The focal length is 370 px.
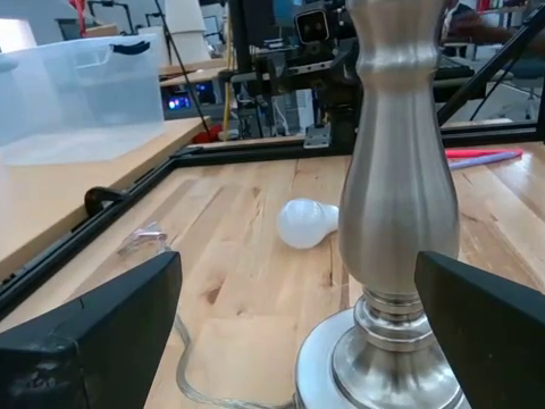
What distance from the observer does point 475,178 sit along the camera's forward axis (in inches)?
19.78

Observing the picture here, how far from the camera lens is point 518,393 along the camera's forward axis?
69 mm

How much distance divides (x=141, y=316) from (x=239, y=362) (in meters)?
0.213

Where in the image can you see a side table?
(16, 199)

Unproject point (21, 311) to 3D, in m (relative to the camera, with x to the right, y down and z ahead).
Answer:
(-0.260, 0.111, 0.373)

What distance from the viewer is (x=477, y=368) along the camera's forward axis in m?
0.081

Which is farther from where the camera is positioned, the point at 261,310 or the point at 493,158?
the point at 493,158

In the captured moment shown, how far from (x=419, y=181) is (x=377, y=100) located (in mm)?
37

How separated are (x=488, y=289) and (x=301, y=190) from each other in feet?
1.553

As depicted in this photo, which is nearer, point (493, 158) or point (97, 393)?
point (97, 393)

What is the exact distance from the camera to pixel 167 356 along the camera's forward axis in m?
0.290

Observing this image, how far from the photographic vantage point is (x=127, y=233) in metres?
0.503

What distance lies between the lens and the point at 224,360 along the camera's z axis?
10.97 inches

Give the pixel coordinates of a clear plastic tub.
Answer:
(61, 91)

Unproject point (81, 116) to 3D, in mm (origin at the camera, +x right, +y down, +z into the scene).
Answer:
(-406, -187, 772)

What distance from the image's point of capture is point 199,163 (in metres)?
0.730

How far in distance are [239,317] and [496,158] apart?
1.516 feet

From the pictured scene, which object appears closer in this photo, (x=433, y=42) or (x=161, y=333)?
(x=161, y=333)

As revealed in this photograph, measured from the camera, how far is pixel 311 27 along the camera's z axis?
1.811 feet
